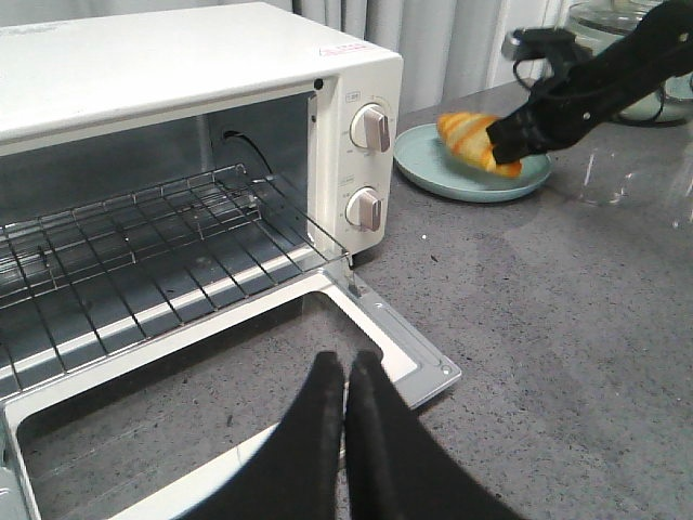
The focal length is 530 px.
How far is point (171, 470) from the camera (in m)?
0.336
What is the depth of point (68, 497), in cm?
31.9
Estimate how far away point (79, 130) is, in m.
0.283
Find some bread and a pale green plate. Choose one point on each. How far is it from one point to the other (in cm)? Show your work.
Bread: pixel (462, 129), depth ≈ 63.0 cm
Pale green plate: pixel (425, 161), depth ≈ 67.6 cm
Offset in the image plane ≈ 4.9 cm
Depth offset = 67.6 − 63.0 = 4.6 cm
Total distance = √(offset in the image plane² + depth offset²) = √(4.9² + 4.6²) = 6.7 cm
